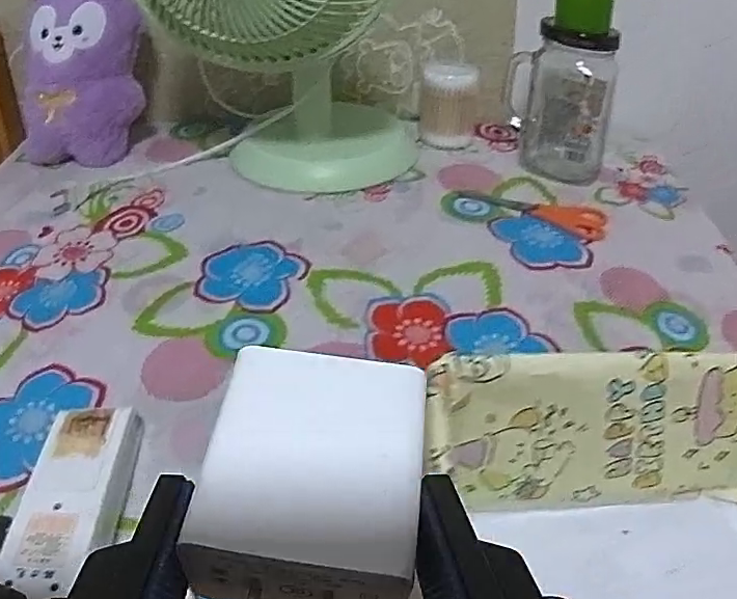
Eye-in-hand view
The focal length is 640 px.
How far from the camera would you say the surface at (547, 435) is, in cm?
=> 24.1 centimetres.
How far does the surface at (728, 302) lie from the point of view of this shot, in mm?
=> 423 millimetres.
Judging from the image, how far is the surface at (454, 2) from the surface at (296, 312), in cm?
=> 39.1 centimetres.
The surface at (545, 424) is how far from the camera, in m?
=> 0.238 metres.
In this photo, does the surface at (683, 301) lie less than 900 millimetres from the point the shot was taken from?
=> Yes.
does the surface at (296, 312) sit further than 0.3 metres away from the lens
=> Yes.
